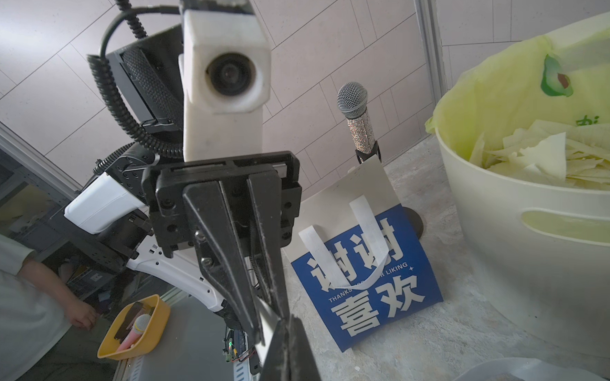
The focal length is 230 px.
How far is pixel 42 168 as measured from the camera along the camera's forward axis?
52.8 centimetres

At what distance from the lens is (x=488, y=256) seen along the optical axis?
29.8 cm

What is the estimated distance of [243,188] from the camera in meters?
0.15

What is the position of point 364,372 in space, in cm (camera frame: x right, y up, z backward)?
(10.3, -29.9, -40.8)

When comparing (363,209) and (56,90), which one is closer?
(363,209)

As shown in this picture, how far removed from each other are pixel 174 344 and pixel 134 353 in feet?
0.46

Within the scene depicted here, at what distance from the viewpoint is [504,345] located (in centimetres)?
36.1

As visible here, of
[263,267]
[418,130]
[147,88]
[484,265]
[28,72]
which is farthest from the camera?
[418,130]

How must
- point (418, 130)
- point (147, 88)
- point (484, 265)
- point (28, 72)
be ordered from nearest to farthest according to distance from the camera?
point (147, 88)
point (484, 265)
point (28, 72)
point (418, 130)

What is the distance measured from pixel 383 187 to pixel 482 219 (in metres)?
0.13

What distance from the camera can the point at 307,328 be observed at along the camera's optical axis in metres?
0.51

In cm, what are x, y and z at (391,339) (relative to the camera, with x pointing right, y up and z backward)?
(15.6, -25.4, -42.7)

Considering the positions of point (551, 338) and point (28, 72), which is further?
point (28, 72)

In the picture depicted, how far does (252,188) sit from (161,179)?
0.193ft

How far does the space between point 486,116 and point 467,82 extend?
0.201ft

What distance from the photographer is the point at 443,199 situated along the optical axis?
1.935 feet

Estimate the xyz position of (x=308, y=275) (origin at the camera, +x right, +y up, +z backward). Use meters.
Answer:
(0.004, -0.134, -0.384)

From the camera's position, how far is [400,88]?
0.72m

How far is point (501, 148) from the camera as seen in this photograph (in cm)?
37.0

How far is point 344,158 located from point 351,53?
0.937 feet

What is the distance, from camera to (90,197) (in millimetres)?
266

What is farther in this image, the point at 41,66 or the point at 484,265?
the point at 41,66

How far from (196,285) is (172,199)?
368 mm
